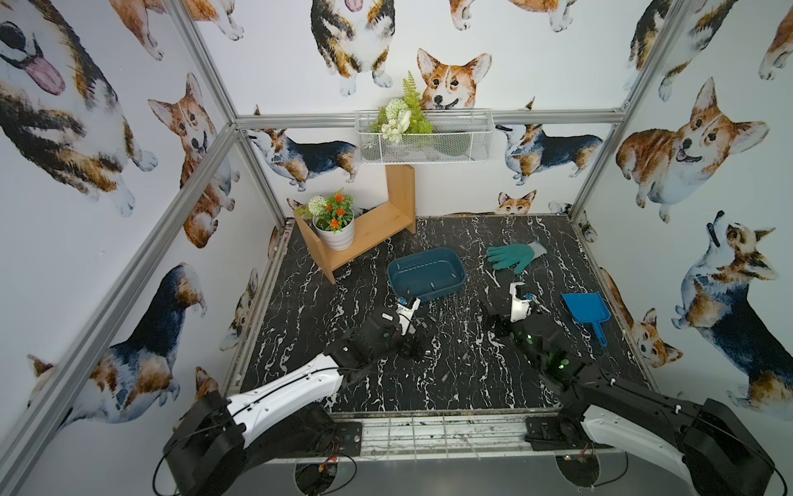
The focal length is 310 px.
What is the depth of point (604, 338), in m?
0.897
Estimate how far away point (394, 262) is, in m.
1.024
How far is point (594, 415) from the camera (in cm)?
63.2
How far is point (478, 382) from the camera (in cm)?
84.4
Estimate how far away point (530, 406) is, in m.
0.800
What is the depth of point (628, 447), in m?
0.563
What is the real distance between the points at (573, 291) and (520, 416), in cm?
44.6
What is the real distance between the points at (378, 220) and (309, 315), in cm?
41.0
